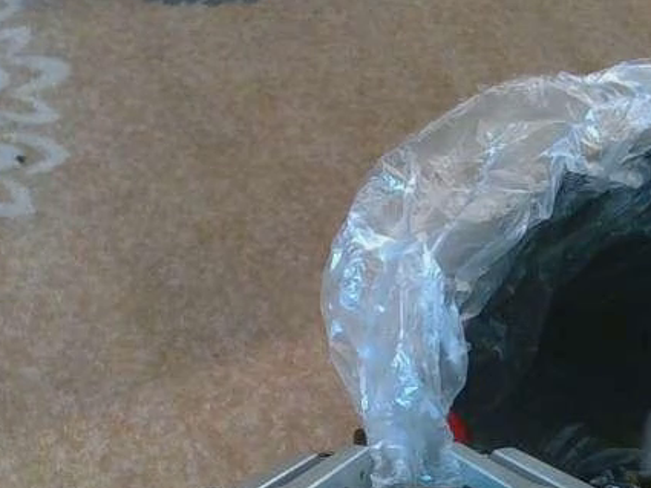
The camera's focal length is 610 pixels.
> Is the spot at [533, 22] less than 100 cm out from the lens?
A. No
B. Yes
B.
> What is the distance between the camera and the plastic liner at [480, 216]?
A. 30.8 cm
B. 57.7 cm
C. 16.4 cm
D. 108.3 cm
C.
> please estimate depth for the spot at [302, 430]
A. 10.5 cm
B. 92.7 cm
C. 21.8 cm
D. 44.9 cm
D.
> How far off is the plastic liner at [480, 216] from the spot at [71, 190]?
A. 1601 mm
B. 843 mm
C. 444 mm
C.
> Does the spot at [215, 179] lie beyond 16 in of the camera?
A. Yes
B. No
A.
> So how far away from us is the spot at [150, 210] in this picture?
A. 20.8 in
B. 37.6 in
A.
